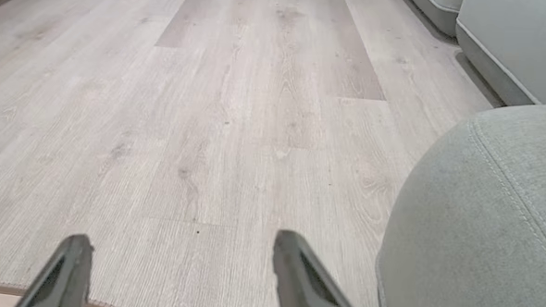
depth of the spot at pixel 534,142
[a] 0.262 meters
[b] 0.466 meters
[b]

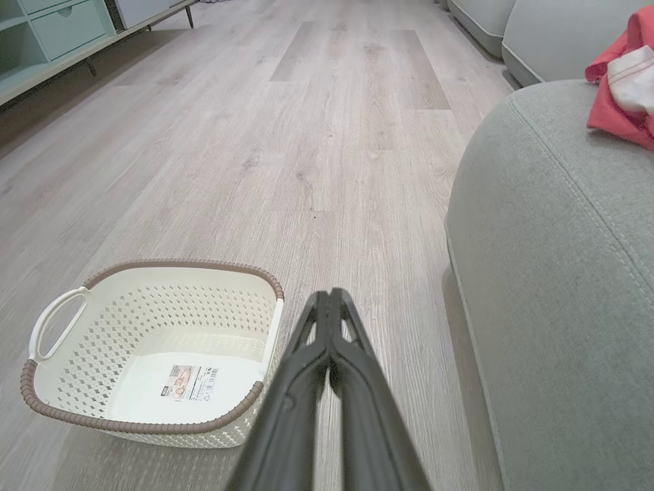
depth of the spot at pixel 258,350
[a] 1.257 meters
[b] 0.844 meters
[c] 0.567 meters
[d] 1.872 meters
[c]

